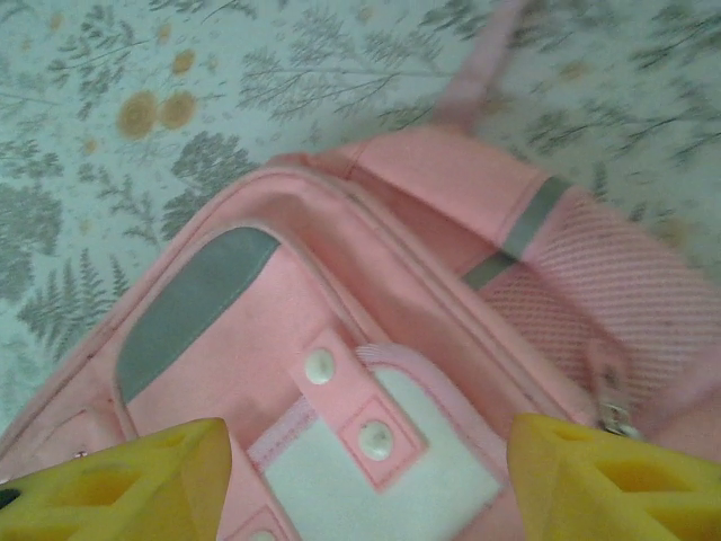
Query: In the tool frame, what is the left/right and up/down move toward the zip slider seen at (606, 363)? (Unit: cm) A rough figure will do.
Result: Right: 9cm, then down: 3cm.
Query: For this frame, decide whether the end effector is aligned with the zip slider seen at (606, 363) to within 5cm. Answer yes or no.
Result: No.
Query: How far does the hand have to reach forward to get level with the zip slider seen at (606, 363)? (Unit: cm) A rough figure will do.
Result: 6cm.
